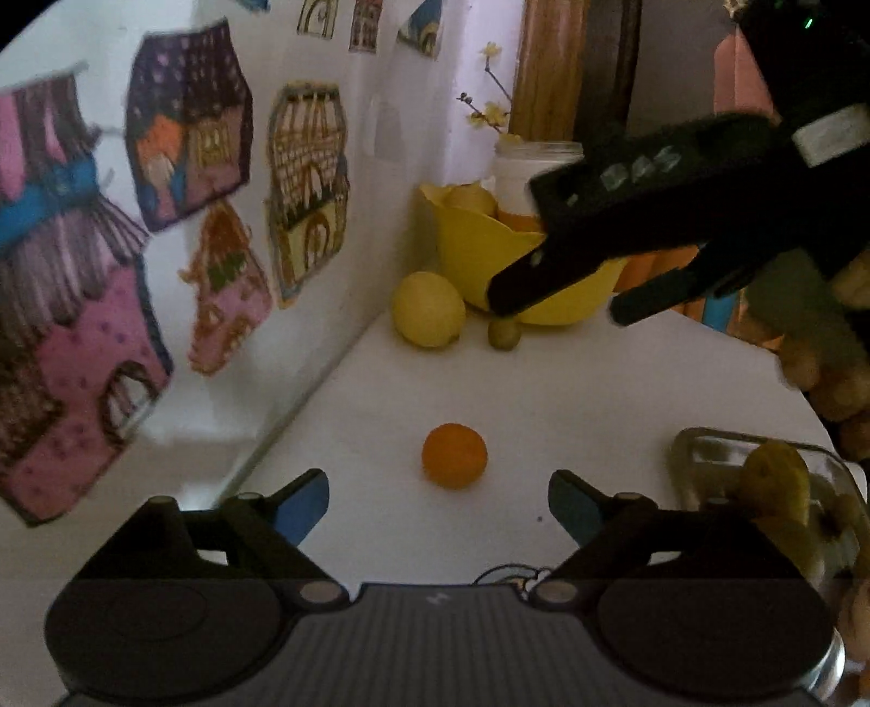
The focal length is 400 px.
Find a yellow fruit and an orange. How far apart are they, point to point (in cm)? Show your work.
Yellow fruit: pixel (427, 305), depth ≈ 28.4 cm
Orange: pixel (454, 450), depth ≈ 19.5 cm
Offset in the image plane ≈ 8.8 cm
Depth offset = 28.4 − 19.5 = 8.9 cm
Straight-line distance = √(offset in the image plane² + depth offset²) = √(8.8² + 8.9²) = 12.5 cm
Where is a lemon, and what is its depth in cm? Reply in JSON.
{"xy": [469, 197], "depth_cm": 33.6}
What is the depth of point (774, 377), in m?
0.35
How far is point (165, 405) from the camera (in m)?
0.11
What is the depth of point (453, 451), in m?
0.20
